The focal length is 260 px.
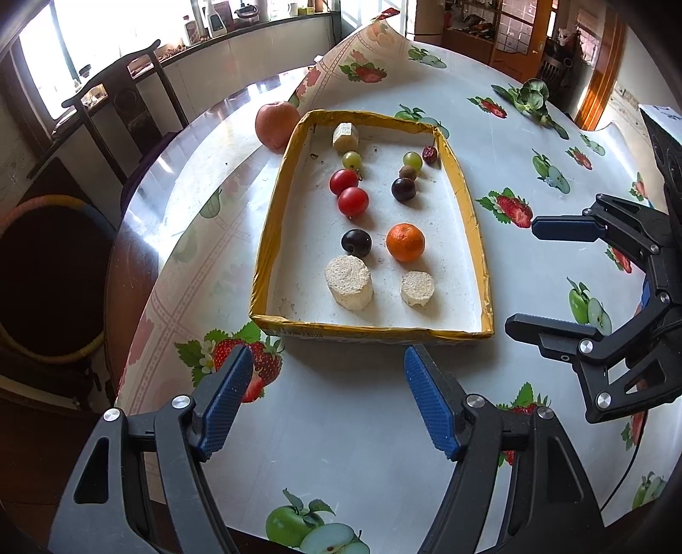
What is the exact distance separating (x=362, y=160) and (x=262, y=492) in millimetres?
377

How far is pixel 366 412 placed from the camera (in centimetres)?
18.5

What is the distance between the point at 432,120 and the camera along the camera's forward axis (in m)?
0.348

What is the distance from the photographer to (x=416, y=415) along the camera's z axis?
0.176 metres

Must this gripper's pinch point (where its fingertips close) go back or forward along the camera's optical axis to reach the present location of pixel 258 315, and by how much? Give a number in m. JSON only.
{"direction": "forward", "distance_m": 0.043}

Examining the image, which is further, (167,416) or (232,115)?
(232,115)

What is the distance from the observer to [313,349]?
21.3cm

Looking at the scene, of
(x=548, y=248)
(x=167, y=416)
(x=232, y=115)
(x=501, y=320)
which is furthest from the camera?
(x=232, y=115)

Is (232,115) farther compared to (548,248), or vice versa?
(232,115)

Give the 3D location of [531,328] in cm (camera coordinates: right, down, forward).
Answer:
(10.1, 2.4, 9.9)

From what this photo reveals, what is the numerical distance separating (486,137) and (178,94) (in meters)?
1.195

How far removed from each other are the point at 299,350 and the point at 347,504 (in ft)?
0.460

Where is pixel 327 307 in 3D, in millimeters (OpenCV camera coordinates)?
(0, 23, 221)

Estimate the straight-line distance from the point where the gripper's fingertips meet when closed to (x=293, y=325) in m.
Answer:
0.045

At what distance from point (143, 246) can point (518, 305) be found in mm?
480

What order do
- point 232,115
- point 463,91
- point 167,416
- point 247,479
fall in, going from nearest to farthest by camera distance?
point 167,416 < point 247,479 < point 463,91 < point 232,115

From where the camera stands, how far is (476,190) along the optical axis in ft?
0.947

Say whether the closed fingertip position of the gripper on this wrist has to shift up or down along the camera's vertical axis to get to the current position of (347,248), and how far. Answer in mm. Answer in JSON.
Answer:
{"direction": "up", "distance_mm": 64}

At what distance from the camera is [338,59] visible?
362mm

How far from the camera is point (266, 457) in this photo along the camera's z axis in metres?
0.174

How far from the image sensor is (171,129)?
86.3 centimetres

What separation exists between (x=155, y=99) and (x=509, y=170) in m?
1.213

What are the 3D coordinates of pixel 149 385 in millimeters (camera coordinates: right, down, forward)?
(-139, 82, 158)

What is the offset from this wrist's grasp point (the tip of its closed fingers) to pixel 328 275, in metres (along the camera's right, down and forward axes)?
(0.001, -0.039, 0.076)

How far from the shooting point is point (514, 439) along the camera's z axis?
57 millimetres

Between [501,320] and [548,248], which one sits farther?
[548,248]

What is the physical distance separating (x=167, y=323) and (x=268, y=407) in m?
0.109
